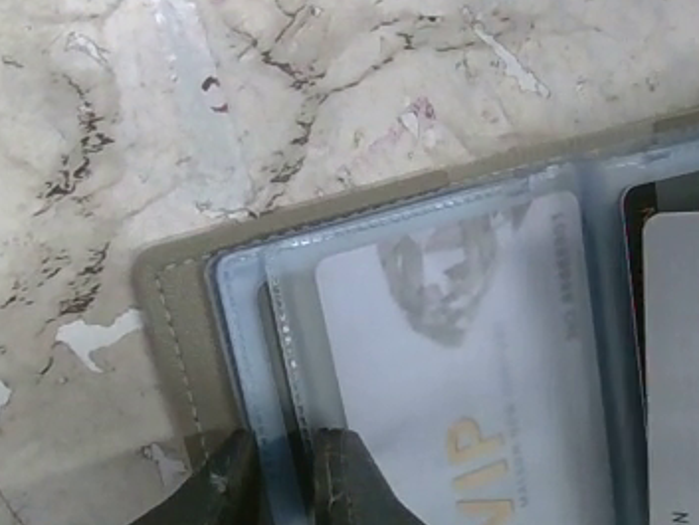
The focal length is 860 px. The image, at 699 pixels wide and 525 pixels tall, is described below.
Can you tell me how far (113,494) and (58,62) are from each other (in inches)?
2.81

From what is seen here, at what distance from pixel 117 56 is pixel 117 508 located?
7.5cm

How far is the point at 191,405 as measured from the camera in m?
0.147

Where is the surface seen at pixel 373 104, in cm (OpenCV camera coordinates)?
(0.4, -2.7, 15.3)

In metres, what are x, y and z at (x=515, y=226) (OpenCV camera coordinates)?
(0.030, -0.006, 0.160)

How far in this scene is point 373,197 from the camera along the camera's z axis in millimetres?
156

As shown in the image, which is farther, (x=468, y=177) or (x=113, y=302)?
(x=468, y=177)

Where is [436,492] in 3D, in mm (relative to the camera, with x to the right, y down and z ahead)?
(16, 44, 160)

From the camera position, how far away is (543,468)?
0.167m

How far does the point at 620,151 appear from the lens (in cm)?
17.0

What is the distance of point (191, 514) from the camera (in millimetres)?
98

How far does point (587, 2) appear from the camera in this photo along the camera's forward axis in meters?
0.167

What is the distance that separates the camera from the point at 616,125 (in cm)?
17.4

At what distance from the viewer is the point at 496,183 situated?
0.527ft

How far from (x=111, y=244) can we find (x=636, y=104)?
105 millimetres

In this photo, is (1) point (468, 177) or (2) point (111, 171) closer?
(2) point (111, 171)

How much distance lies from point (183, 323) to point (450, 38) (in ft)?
0.227

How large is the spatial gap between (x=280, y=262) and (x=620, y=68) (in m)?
0.079

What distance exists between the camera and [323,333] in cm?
14.8

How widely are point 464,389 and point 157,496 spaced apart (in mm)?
59
